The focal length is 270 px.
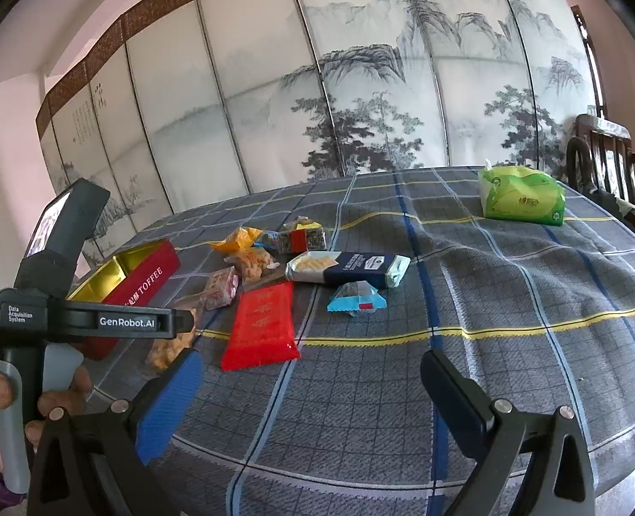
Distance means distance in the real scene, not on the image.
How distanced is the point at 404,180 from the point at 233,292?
452 millimetres

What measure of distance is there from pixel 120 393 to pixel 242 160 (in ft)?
3.959

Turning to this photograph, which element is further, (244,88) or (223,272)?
(244,88)

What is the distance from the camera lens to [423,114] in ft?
3.104

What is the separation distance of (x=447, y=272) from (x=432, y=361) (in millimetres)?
164

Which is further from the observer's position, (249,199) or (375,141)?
(375,141)

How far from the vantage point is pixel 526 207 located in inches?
10.56

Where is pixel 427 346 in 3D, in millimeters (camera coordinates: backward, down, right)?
(-163, 60, 76)

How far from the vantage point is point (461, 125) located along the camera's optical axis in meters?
0.932

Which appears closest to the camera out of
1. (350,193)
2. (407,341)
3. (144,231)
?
(407,341)

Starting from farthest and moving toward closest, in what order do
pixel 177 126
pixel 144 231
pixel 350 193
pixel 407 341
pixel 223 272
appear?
pixel 177 126 → pixel 144 231 → pixel 350 193 → pixel 223 272 → pixel 407 341

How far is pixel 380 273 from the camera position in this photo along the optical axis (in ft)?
0.739

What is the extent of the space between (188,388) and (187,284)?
283 mm

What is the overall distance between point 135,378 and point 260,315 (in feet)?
0.464

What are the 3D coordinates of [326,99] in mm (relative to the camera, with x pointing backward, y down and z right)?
(-958, -659, 40)

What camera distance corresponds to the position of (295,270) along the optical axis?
0.859ft

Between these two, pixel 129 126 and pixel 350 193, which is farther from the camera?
pixel 129 126

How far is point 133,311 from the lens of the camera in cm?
12.7

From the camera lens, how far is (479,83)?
0.798 m

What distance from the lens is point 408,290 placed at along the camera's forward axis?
223 mm

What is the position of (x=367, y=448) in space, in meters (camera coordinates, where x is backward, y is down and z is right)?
(-0.113, 0.102, 0.028)

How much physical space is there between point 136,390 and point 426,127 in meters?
1.229

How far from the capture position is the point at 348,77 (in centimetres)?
89.5
